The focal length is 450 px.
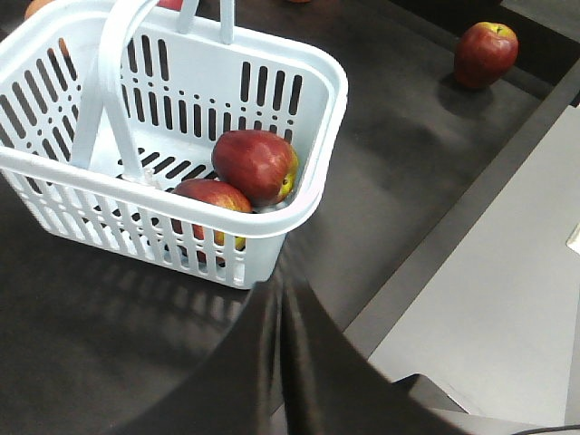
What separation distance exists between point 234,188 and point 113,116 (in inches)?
6.55

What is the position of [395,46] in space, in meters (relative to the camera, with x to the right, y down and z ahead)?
(0.172, -0.233, 0.675)

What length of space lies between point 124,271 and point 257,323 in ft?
1.15

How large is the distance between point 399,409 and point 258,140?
0.37 metres

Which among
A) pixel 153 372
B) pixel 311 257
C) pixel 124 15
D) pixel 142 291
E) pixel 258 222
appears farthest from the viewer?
pixel 311 257

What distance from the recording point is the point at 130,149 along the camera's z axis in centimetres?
26.7

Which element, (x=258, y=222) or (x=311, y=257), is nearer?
(x=258, y=222)

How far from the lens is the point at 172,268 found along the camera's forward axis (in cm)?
40.1

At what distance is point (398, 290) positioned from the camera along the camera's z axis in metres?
0.35

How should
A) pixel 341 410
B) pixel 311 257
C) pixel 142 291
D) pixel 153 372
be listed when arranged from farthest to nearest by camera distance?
pixel 311 257 → pixel 142 291 → pixel 153 372 → pixel 341 410

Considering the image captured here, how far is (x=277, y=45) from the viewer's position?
0.39 m

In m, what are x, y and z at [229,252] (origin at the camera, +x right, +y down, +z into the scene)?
(-0.039, 0.040, 0.340)

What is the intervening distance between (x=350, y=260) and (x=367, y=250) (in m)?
0.02

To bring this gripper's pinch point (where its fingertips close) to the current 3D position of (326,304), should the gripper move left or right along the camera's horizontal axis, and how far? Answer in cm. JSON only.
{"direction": "right", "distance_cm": 4.2}

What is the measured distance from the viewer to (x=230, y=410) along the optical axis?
0.203 feet

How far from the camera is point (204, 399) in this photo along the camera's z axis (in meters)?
0.07

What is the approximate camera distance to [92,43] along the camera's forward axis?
1.364 feet

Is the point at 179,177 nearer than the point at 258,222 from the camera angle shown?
No

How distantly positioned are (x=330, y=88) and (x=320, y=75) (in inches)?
0.64

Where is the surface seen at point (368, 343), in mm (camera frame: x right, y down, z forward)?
(62, 103, 321)

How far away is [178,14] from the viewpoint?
0.39 m

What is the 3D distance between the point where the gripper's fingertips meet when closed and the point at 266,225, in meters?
0.17

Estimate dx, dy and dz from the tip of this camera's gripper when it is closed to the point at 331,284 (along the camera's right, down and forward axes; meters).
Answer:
(0.048, 0.050, 0.308)

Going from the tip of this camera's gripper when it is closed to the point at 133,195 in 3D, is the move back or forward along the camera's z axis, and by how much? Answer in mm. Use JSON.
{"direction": "forward", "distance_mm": 162}

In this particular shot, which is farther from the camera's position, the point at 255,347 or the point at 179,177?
the point at 179,177

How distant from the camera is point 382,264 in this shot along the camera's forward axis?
44.7 cm

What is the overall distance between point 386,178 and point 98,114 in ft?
1.13
